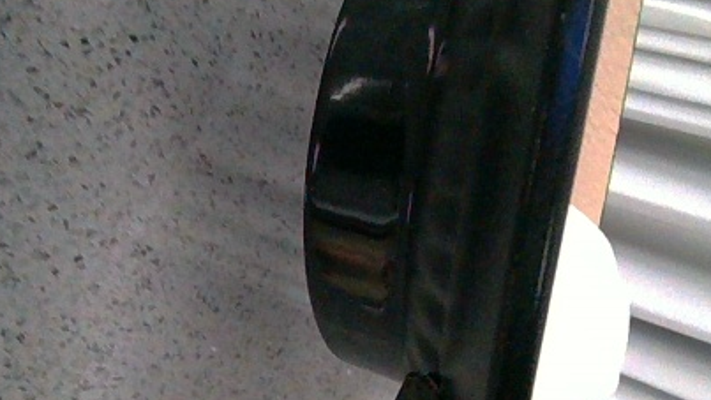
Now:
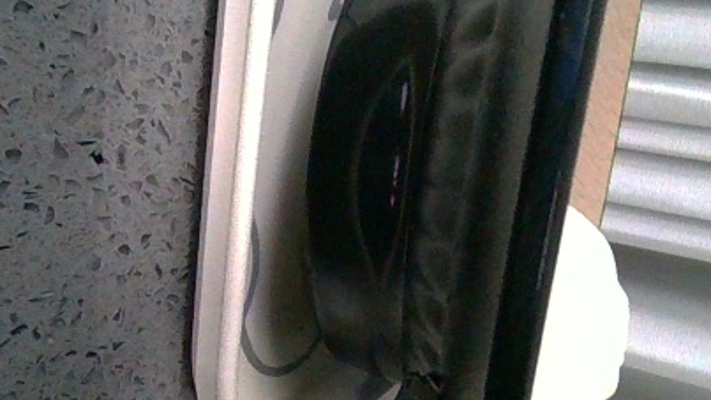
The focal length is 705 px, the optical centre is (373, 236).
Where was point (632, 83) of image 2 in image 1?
[643, 0]
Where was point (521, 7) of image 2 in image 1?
on the gripper
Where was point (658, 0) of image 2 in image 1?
out of view
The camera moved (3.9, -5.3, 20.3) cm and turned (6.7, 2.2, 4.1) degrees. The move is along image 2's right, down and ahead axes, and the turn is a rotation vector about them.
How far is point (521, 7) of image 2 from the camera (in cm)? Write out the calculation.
Same point in image 1: it moves with the camera, so can't triangulate
Depth by eye ≈ 7.0 cm
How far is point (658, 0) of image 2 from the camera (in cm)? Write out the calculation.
Same point in image 1: out of view, so can't triangulate
Depth by eye ≈ 40.5 cm
